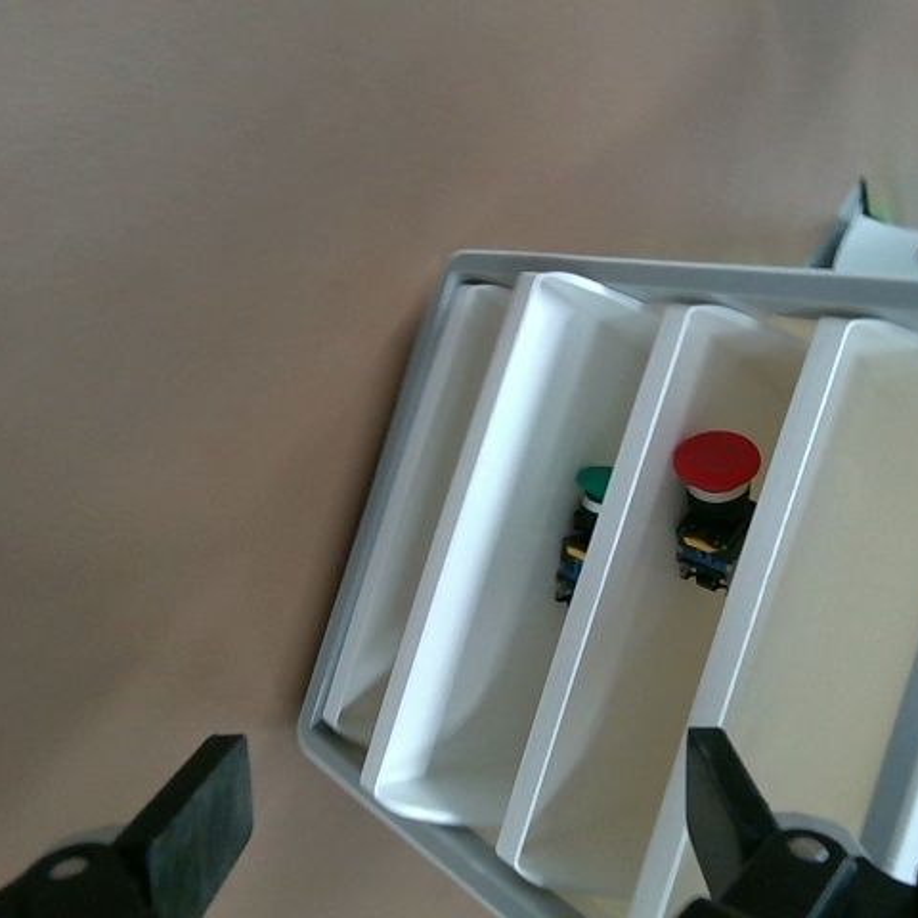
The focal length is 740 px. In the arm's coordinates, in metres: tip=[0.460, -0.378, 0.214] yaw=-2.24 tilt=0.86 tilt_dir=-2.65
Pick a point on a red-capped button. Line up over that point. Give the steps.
Red-capped button: pixel (716, 479)
Where the gripper would land: (99, 483)
Offset right in the picture ~ 0.191 m
Offset up in the picture ~ -0.011 m
Picture right, in the arm's axes = (cos(yaw), sin(yaw)) = (cos(-2.24), sin(-2.24)) = (-0.620, -0.784)
Picture up, in the arm's axes = (-sin(yaw), cos(yaw)) = (0.784, -0.620)
Move = offset right * picture right + offset up * picture up = 0.191 * (-0.620, -0.784) + (-0.011) * (0.784, -0.620) = (-0.127, -0.143) m
Target = tip + move = (0.460, -0.378) + (-0.127, -0.143) = (0.333, -0.521) m
Distance to move = sqrt((-0.127)**2 + (-0.143)**2) = 0.191 m
Lined up before moving (within 0.02 m)? 0.191 >= 0.02, so no
